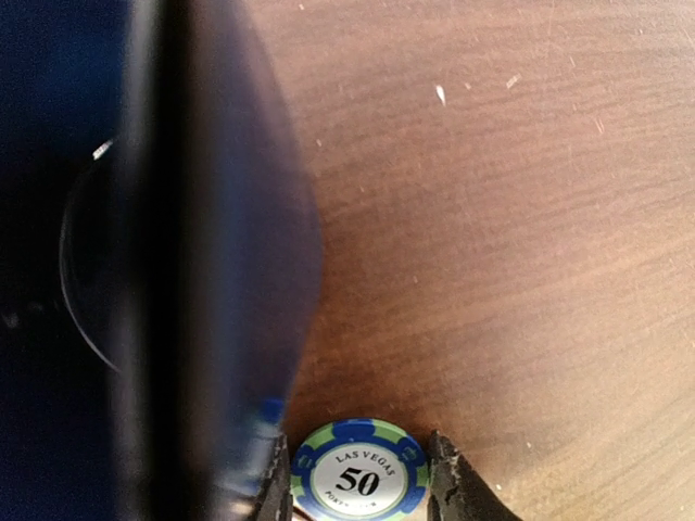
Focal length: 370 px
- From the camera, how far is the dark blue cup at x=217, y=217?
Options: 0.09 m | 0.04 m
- 0.09 m
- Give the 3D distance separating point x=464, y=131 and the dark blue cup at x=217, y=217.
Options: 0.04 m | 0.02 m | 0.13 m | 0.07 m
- 0.07 m
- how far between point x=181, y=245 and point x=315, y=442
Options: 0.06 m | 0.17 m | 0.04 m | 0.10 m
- 0.06 m
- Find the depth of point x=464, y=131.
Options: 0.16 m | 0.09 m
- 0.09 m
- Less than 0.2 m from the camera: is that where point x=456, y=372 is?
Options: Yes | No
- Yes
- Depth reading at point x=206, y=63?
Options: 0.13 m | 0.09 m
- 0.09 m
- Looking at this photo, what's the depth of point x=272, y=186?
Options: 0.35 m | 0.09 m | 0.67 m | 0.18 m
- 0.09 m
